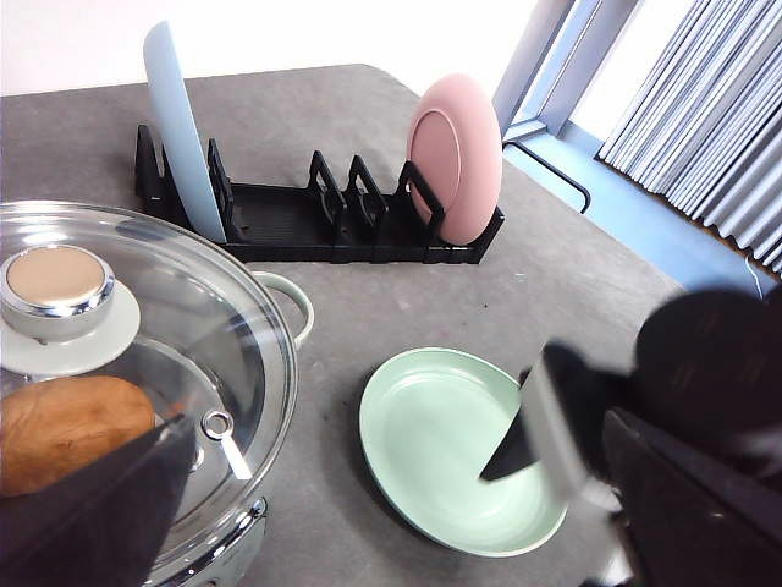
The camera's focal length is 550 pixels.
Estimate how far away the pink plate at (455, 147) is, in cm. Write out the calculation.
Real size ≈ 17.3 cm
Edge pixels: (431, 86), (488, 223)
Size in the image = √((488 − 431)² + (223 − 86)²) = 148 px
Depth = focal length × real size ÷ size in the image = 550 × 17.3 ÷ 148 = 64.3 cm
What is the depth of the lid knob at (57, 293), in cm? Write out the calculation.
Real size ≈ 4.7 cm
Edge pixels: (57, 245), (57, 340)
Size in the image = 340 − 245 = 95 px
Depth = focal length × real size ÷ size in the image = 550 × 4.7 ÷ 95 = 27.2 cm
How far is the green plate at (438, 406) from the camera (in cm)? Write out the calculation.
Real size ≈ 19.7 cm
Edge pixels: (414, 350), (494, 556)
Size in the image = √((494 − 414)² + (556 − 350)²) = 221 px
Depth = focal length × real size ÷ size in the image = 550 × 19.7 ÷ 221 = 49.0 cm
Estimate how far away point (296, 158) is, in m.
0.773
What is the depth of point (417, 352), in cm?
54.8
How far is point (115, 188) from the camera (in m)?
0.599
